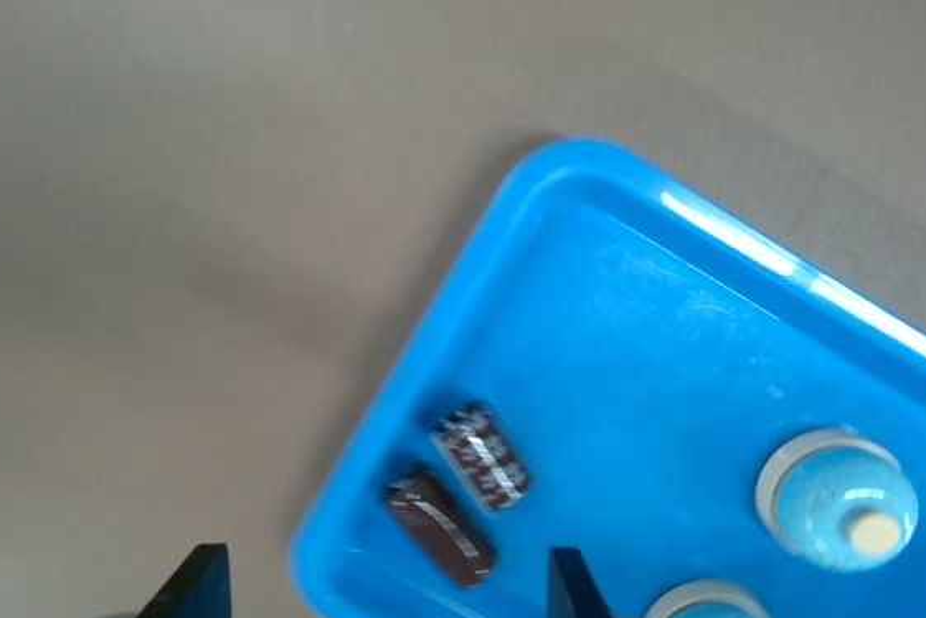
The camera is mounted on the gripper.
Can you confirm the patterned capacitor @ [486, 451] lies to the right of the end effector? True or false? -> True
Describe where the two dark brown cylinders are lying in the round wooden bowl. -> The two dark brown cylinders are lying in a plastic tray with a rounded corner, not a round wooden bowl.
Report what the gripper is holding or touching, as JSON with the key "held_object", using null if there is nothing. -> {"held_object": null}
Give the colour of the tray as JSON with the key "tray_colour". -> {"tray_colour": "blue"}
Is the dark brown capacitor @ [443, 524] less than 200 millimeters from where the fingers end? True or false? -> True
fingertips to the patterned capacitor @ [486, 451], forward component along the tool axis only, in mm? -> 130 millimeters
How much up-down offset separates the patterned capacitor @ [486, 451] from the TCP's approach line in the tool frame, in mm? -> Up by 3 millimeters
